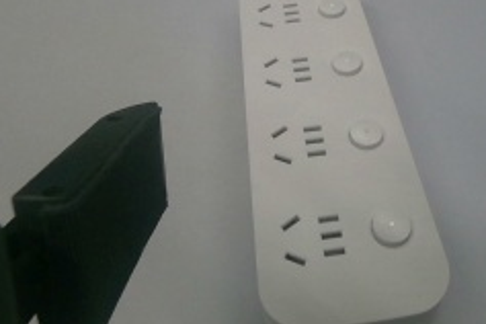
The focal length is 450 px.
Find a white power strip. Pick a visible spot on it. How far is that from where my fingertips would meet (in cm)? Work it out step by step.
Where the fingertips would meet: at (321, 124), depth ≈ 11.2 cm
White power strip: at (351, 261), depth ≈ 15.7 cm
Forward = object depth − fingertip depth = 15.7 − 11.2 = 4.5 cm
Right of the fingertips ≈ 1.4 cm
Down from the fingertips ≈ 5.1 cm
Total distance = √(forward² + right² + down²) = √(4.5² + 1.4² + 5.1²) = 6.9 cm
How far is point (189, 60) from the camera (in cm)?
26.7
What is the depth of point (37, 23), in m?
0.293
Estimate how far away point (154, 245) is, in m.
0.195
